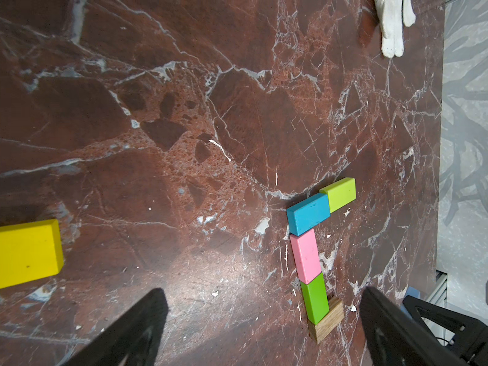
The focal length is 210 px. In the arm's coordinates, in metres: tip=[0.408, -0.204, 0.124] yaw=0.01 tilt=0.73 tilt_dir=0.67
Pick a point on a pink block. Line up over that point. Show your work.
Pink block: at (304, 245)
Going straight down, the gripper lands at: (193, 236)
Offset right in the image ≈ 0.127 m
Offset up in the image ≈ -0.029 m
Image right, in the arm's axes = (cos(yaw), sin(yaw)) = (cos(0.01), sin(0.01)) = (1.000, 0.010)
Image up, in the arm's axes = (-sin(yaw), cos(yaw)) = (-0.010, 1.000)
Move = offset right · image right + offset up · image up = 0.127 · (1.000, 0.010) + (-0.029) · (-0.010, 1.000) = (0.127, -0.028) m
Target = tip + move = (0.408, -0.204) + (0.127, -0.028) = (0.535, -0.232) m
Distance to move = √(0.127² + (-0.028)²) = 0.130 m
Lined up before the move (within 0.02 m)? 0.130 ≥ 0.02, so no
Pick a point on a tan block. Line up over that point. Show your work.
Tan block: at (320, 329)
Going straight down, the gripper lands at: (193, 236)
Offset right in the image ≈ 0.163 m
Offset up in the image ≈ -0.147 m
Image right, in the arm's axes = (cos(yaw), sin(yaw)) = (cos(0.01), sin(0.01)) = (1.000, 0.010)
Image up, in the arm's axes = (-sin(yaw), cos(yaw)) = (-0.010, 1.000)
Move = offset right · image right + offset up · image up = 0.163 · (1.000, 0.010) + (-0.147) · (-0.010, 1.000) = (0.164, -0.145) m
Target = tip + move = (0.408, -0.204) + (0.164, -0.145) = (0.572, -0.349) m
Distance to move = √(0.164² + (-0.145)²) = 0.219 m
Lined up before the move (within 0.02 m)? 0.219 ≥ 0.02, so no
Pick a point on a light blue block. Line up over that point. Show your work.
Light blue block: at (306, 214)
Going straight down, the gripper lands at: (193, 236)
Offset right in the image ≈ 0.128 m
Offset up in the image ≈ 0.007 m
Image right, in the arm's axes = (cos(yaw), sin(yaw)) = (cos(0.01), sin(0.01)) = (1.000, 0.010)
Image up, in the arm's axes = (-sin(yaw), cos(yaw)) = (-0.010, 1.000)
Move = offset right · image right + offset up · image up = 0.128 · (1.000, 0.010) + 0.007 · (-0.010, 1.000) = (0.128, 0.008) m
Target = tip + move = (0.408, -0.204) + (0.128, 0.008) = (0.536, -0.196) m
Distance to move = √(0.128² + 0.008²) = 0.128 m
Lined up before the move (within 0.02 m)? 0.128 ≥ 0.02, so no
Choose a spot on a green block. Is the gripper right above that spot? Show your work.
Green block: at (314, 290)
Going straight down, the gripper lands at: (193, 236)
Offset right in the image ≈ 0.148 m
Offset up in the image ≈ -0.089 m
Image right, in the arm's axes = (cos(yaw), sin(yaw)) = (cos(0.01), sin(0.01)) = (1.000, 0.010)
Image up, in the arm's axes = (-sin(yaw), cos(yaw)) = (-0.010, 1.000)
Move = offset right · image right + offset up · image up = 0.148 · (1.000, 0.010) + (-0.089) · (-0.010, 1.000) = (0.149, -0.088) m
Target = tip + move = (0.408, -0.204) + (0.149, -0.088) = (0.557, -0.292) m
Distance to move = √(0.149² + (-0.088)²) = 0.173 m
Lined up (within 0.02 m)? 0.173 ≥ 0.02, so no
